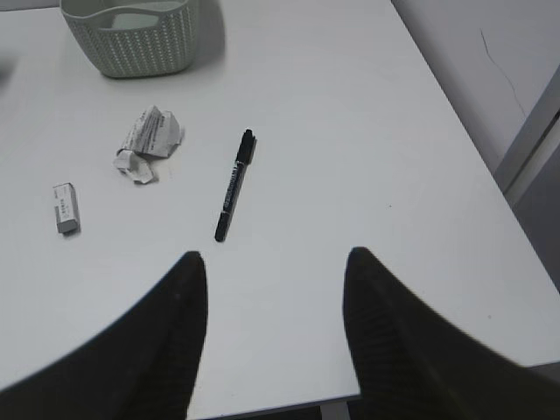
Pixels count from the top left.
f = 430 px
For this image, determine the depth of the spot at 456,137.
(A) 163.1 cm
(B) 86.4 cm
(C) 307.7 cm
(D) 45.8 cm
D
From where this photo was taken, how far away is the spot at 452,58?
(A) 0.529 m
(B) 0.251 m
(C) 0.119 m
A
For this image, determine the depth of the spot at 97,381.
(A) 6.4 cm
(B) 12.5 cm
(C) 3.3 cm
A
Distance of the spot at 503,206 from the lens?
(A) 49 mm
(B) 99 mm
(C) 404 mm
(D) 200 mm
C
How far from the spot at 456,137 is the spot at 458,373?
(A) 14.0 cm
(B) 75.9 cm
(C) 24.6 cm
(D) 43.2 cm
D
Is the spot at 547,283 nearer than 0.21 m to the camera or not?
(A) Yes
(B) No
B
